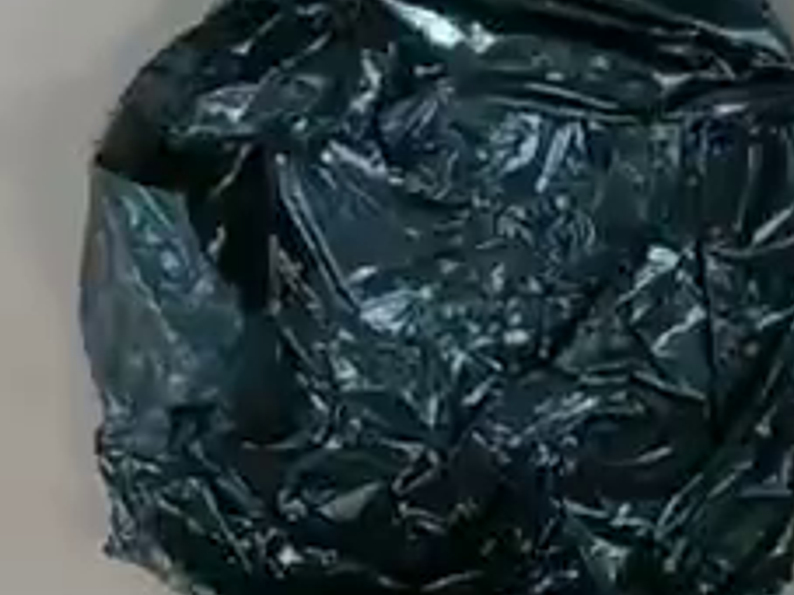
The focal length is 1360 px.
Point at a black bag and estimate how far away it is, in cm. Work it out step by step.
Location: (505, 320)
Opposite edges: (185, 30), (790, 577)
Apparent size = √((790 − 185)² + (577 − 30)²) = 816 px
Real size ≈ 32.8 cm
Depth = focal length × real size / apparent size = 1360 × 32.8 / 816 = 54.7 cm
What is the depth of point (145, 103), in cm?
49.2
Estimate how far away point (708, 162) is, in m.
0.539
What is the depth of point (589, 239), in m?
0.554
